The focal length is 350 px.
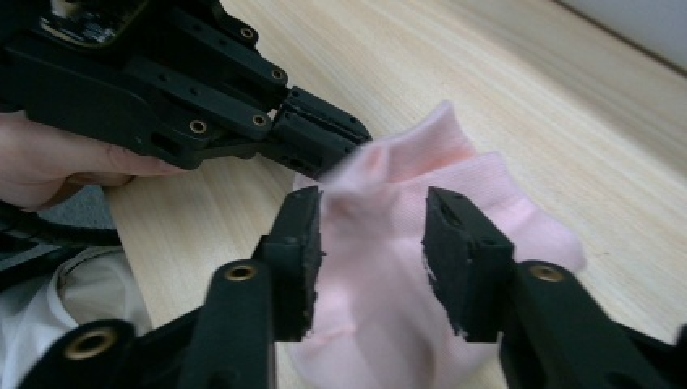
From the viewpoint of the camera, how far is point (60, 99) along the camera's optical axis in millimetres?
102

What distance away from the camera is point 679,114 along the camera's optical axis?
0.152 metres

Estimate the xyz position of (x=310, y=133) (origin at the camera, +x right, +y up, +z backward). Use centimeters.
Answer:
(-1.2, 2.3, -13.5)

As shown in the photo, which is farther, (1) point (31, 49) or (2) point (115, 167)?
(2) point (115, 167)

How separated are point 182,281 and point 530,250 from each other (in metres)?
0.142

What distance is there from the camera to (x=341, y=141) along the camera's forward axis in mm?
142

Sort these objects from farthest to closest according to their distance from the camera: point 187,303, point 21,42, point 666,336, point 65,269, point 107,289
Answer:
1. point 65,269
2. point 107,289
3. point 187,303
4. point 666,336
5. point 21,42

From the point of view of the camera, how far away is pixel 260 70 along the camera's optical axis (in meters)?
0.138

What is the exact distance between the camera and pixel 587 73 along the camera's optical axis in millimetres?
169

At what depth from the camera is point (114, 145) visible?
0.382ft

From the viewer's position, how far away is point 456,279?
0.248 ft

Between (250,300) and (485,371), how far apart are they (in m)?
0.085

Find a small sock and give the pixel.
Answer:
(422, 268)

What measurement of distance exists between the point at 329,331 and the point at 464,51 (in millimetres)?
157

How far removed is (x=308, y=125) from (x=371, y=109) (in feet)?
0.185

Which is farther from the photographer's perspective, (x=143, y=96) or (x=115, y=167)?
(x=115, y=167)

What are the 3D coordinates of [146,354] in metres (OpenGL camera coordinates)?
(-0.032, -0.026, -0.057)

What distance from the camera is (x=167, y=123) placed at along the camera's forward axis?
0.358 feet
